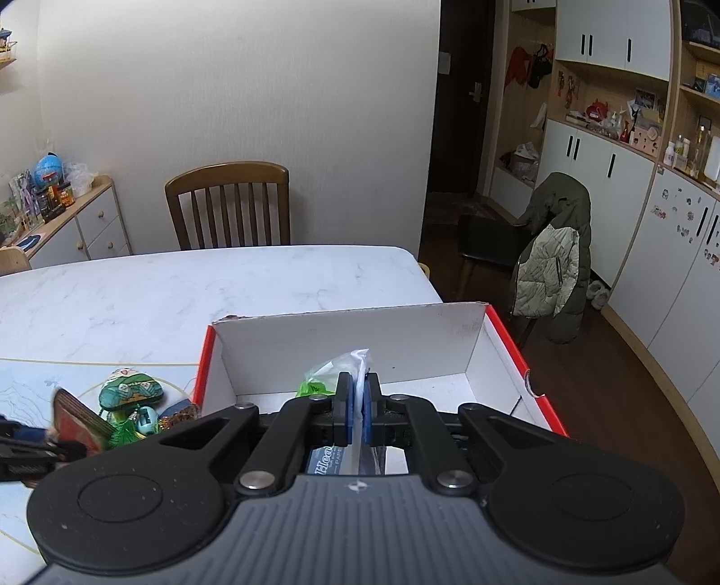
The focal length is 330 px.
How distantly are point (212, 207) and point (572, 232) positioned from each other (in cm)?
131.6

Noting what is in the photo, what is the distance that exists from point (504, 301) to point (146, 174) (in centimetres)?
186.6

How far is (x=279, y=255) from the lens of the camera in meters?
0.601

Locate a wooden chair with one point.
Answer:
[227,206]

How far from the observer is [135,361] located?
38.4cm

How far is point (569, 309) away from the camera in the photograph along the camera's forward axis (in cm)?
109.3

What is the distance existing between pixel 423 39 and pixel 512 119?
1.943m

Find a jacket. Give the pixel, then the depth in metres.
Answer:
[553,252], 1.090 metres

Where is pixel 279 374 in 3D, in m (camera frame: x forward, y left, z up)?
(0.345, 0.083, -0.078)

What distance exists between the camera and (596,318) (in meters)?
1.642

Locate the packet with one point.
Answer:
[75,416]

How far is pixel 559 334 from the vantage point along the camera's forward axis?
3.801ft

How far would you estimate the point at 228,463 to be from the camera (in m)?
0.065

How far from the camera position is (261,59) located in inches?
35.49

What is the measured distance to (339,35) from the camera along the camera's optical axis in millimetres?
892

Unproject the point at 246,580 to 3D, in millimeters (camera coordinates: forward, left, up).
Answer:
(31, 15, -37)

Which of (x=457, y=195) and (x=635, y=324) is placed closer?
(x=635, y=324)

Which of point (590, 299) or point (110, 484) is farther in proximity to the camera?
point (590, 299)

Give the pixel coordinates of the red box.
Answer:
(360, 342)

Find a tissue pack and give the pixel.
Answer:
[335, 456]

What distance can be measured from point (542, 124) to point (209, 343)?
2642 mm

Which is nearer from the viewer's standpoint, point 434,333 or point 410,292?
point 434,333
